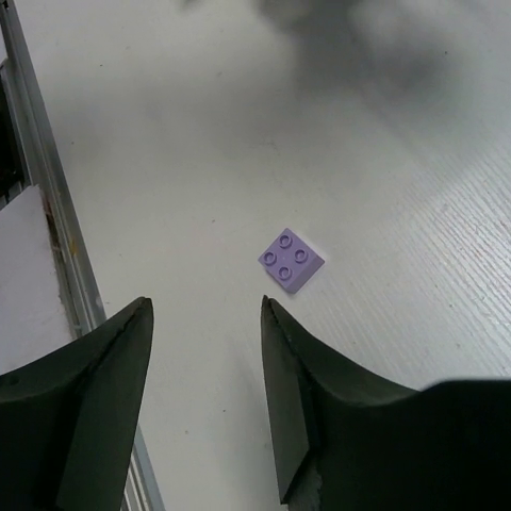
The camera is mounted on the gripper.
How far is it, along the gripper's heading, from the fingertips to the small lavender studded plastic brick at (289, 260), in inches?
4.0 in
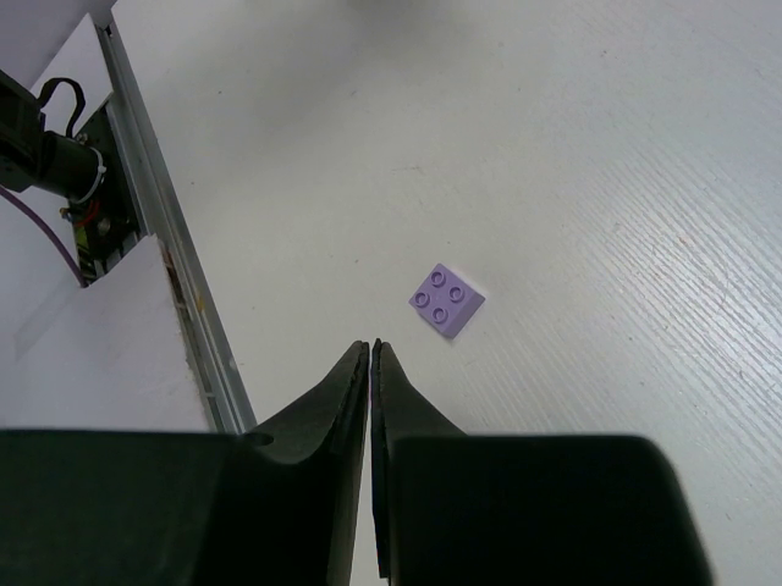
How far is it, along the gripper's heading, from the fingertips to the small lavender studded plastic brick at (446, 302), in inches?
3.9 in
